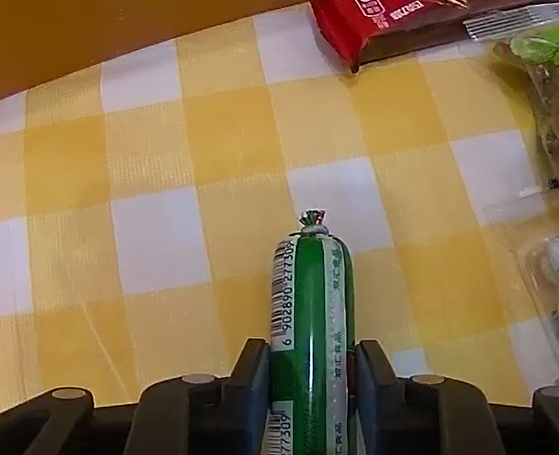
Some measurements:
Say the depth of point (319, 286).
about 152 millimetres

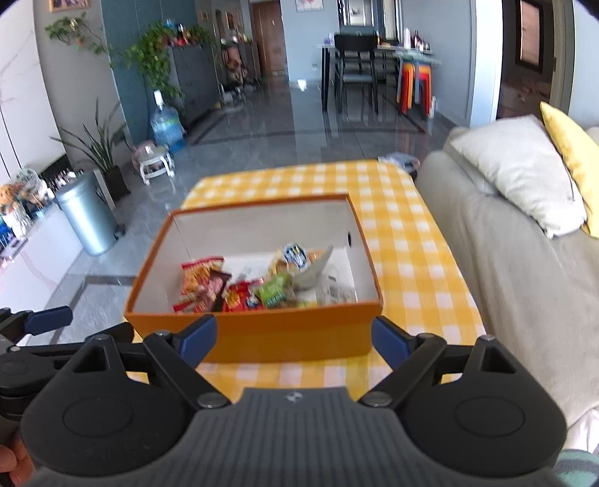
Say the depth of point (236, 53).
about 4071 millimetres

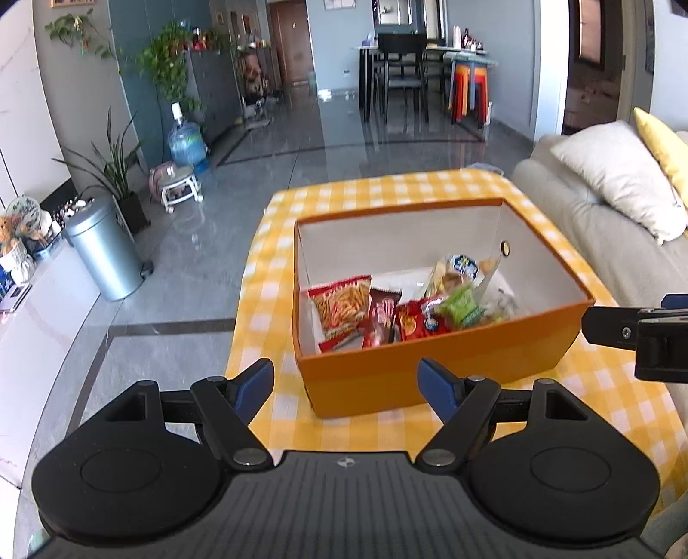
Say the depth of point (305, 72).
about 4701 millimetres

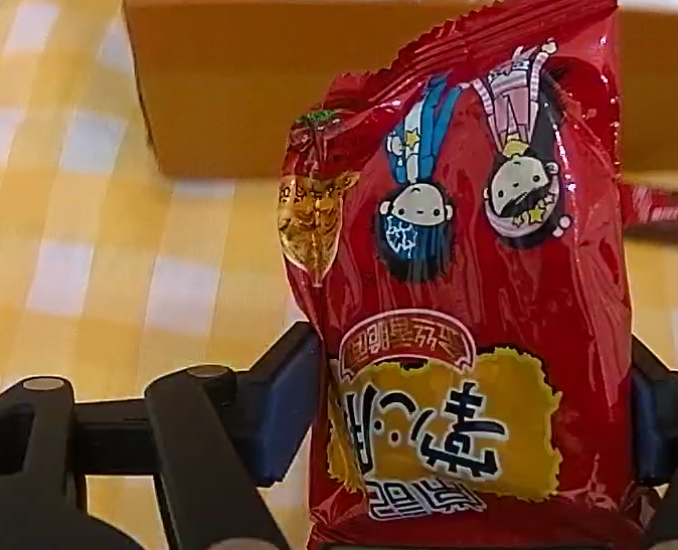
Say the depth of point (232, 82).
about 262 millimetres

